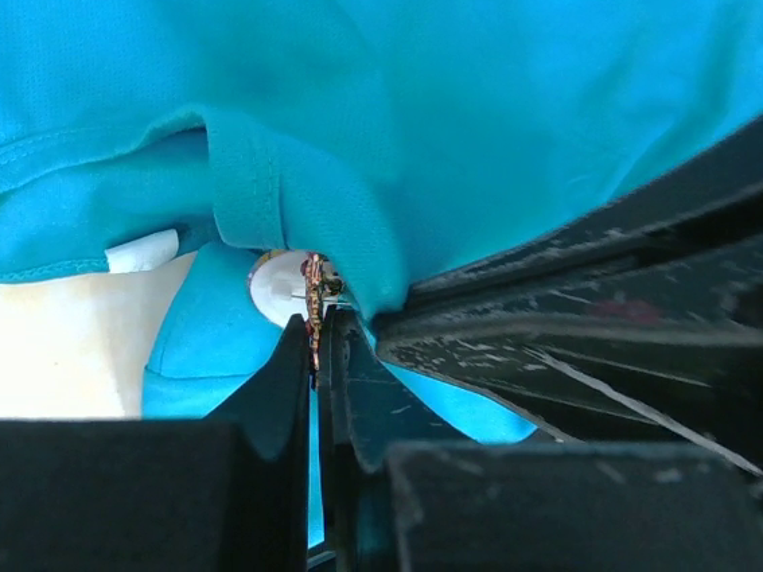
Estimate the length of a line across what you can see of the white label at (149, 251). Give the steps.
Real size ≈ 2.5 cm
Edge pixels: (107, 266), (179, 242)
Size in the image = √((179 − 107)² + (266 − 242)²) = 76 px
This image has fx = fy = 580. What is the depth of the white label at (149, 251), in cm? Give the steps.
Depth = focal length × real size / size in the image = 580 × 2.5 / 76 = 19.1 cm
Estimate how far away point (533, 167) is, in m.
0.258
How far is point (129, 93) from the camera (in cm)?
19.4
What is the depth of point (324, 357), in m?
0.114
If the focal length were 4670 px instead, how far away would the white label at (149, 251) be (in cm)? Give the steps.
Depth = focal length × real size / size in the image = 4670 × 2.5 / 76 = 153.6 cm
